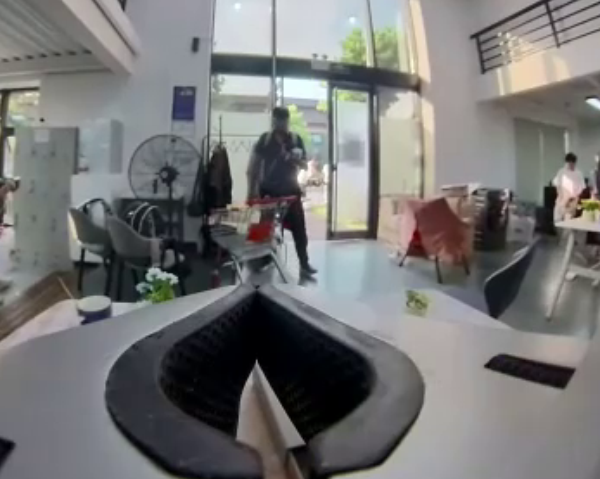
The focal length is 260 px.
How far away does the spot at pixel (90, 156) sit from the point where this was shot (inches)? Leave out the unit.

93.1

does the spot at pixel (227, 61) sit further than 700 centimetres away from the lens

no

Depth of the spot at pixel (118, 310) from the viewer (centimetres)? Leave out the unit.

63.9

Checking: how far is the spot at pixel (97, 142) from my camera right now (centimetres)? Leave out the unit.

234.4

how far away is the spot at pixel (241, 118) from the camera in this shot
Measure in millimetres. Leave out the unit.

3283

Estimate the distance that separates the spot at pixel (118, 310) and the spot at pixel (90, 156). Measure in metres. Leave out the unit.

2.832

